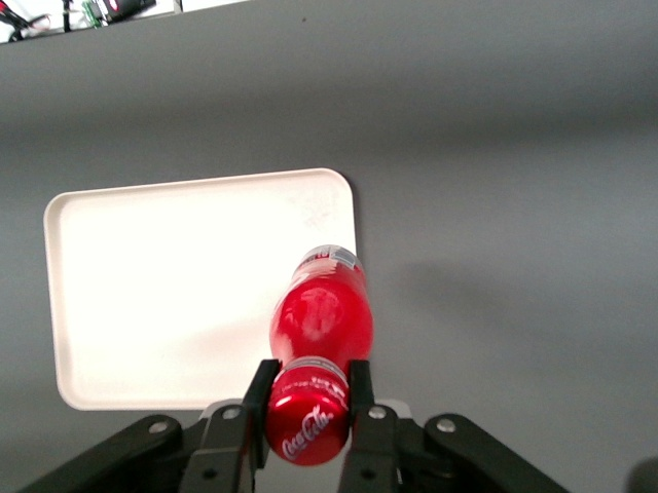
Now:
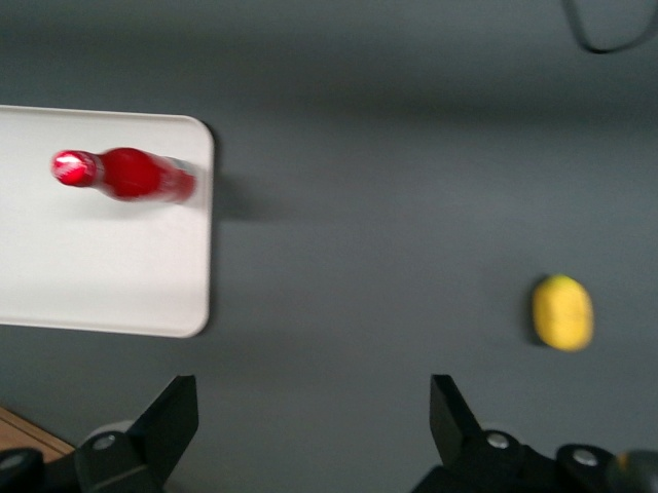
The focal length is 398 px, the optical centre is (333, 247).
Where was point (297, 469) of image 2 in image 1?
out of view
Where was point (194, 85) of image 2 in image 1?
[327, 133]
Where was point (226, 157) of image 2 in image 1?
[369, 203]
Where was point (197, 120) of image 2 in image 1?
[335, 171]
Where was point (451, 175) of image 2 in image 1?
[629, 188]
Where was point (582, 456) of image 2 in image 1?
on the gripper
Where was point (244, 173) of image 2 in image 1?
[390, 217]
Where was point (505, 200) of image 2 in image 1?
out of view
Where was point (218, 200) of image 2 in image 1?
[365, 250]
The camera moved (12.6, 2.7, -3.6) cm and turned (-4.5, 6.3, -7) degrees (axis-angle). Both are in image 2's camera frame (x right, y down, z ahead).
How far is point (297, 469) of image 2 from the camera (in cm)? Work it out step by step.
Same point in image 1: out of view, so can't triangulate
Depth ≈ 50.8 cm
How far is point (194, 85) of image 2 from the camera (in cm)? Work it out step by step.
Same point in image 1: (327, 133)
Lens distortion: small
Corrected for the turn = (327, 133) rotated by (4.5, -6.3, 7) degrees = (299, 95)
Disparity in x = 299 − 194 = 105 px
Pixels from centre = 299 − 333 = -34 px
Depth = (focal length × move right − pixels from centre × move ahead) / disparity = (398 × 12.6 − (-34) × (-3.6)) / 105 = (5014.8 − 122.4) / 105 = 4892.4 / 105 = 46.6 cm
